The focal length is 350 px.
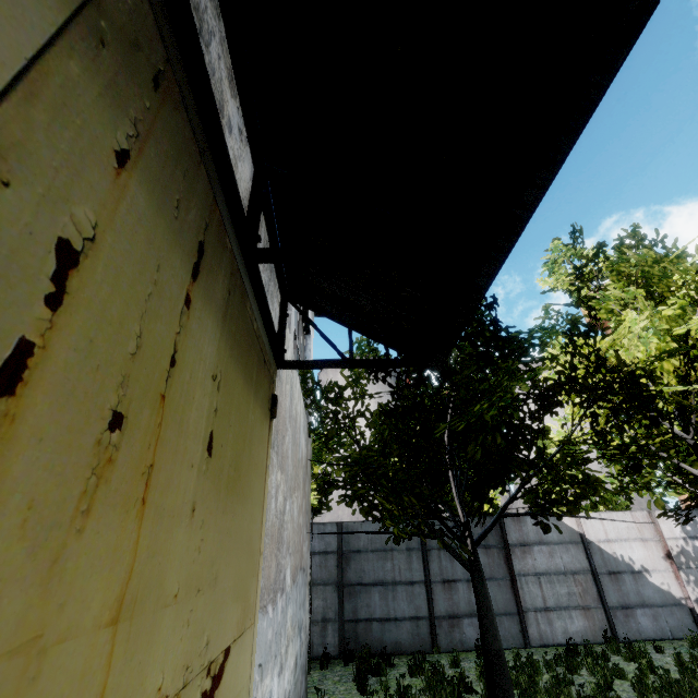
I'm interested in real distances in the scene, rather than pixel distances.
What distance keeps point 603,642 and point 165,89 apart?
1659cm

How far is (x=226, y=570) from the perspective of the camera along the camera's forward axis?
169 centimetres

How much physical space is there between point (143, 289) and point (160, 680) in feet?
3.79

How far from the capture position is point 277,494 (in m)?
3.47

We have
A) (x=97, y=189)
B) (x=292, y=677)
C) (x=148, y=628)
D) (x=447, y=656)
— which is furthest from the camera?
(x=447, y=656)

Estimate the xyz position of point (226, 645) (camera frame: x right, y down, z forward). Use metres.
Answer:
(-0.59, 1.42, 1.68)

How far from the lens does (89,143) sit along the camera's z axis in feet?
2.49

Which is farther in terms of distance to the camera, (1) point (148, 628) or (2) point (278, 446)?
(2) point (278, 446)

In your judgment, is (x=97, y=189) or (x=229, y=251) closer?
(x=97, y=189)

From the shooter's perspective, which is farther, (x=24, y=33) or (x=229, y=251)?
(x=229, y=251)

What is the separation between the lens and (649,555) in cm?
1230

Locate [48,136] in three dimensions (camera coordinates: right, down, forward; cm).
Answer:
(-56, -39, 65)

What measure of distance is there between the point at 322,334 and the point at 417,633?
11.9 m

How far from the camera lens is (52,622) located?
0.64m

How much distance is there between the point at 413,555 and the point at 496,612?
9.88ft

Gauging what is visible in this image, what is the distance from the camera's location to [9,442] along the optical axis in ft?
1.84

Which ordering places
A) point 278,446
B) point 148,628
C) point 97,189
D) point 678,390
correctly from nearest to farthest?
point 97,189, point 148,628, point 278,446, point 678,390

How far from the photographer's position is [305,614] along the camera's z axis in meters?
6.82

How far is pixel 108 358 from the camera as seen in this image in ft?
2.67

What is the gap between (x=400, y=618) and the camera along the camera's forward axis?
437 inches

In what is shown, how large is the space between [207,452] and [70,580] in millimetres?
770

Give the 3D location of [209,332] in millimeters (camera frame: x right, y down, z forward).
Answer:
(-597, -73, 1498)

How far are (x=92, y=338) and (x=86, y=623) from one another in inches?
23.6
